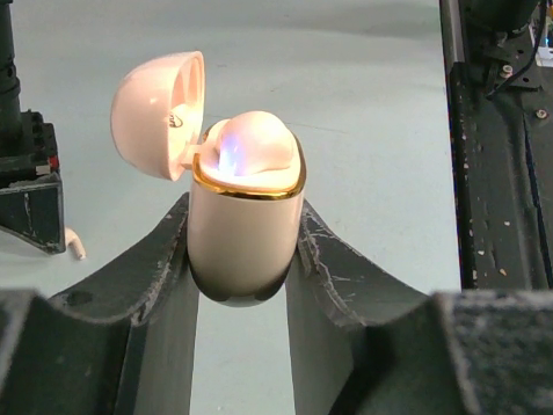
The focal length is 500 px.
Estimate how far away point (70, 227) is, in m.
0.422
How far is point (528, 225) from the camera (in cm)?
41.7
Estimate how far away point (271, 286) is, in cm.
9.8
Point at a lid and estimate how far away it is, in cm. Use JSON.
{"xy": [157, 106], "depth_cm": 9.0}
